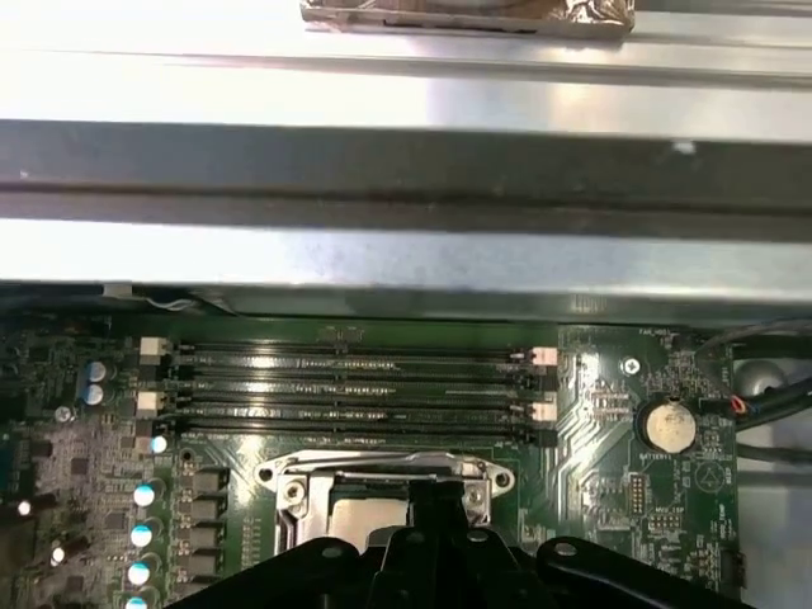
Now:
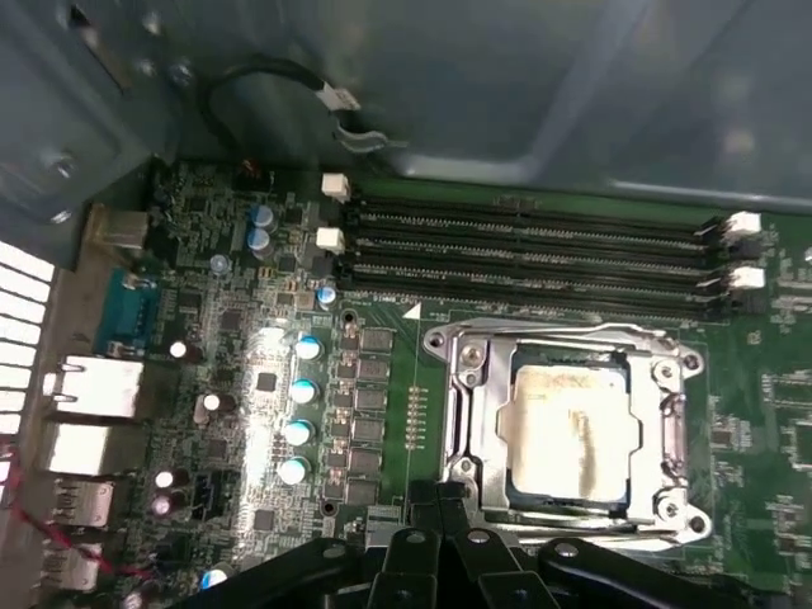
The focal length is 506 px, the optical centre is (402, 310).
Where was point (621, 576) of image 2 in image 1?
on the gripper
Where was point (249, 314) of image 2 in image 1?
[96, 458]
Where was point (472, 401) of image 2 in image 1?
[296, 532]
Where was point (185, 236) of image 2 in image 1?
[32, 387]
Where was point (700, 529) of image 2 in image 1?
out of view
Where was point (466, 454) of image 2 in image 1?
hidden
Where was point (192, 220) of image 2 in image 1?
[37, 370]
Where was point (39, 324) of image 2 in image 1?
out of view
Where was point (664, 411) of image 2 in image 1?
hidden
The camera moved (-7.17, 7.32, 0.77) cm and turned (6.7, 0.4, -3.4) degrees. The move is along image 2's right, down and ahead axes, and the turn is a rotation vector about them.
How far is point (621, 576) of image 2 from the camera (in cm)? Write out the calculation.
Match in image 1: it moves with the camera, so can't triangulate
Depth by eye ≈ 9.7 cm
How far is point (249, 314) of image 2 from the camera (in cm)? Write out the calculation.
Match in image 1: (96, 458)
Lens distortion: small
Corrected for the turn = (96, 458) rotated by (-6.7, -0.4, 3.4) degrees = (68, 506)
Parallax in y = 506 - 314 = 192 px
Pixels from centre = 506 - 310 = 196 px
Depth = (focal length · move down - pixels from centre · move ahead) / parallax = (506 · 7.32 - 196 · 0.77) / 192 = (3703.92 - 150.92) / 192 = 3553 / 192 = 18.5 cm
